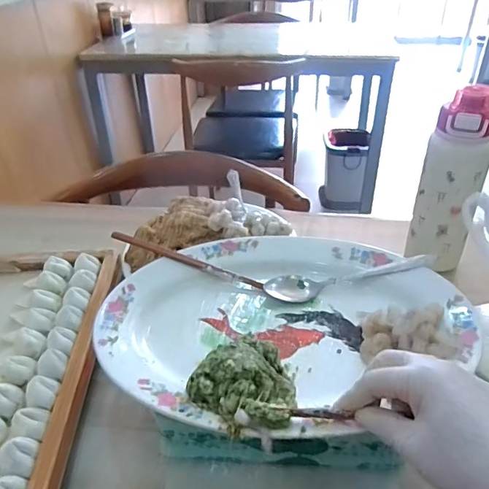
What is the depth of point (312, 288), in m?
0.464
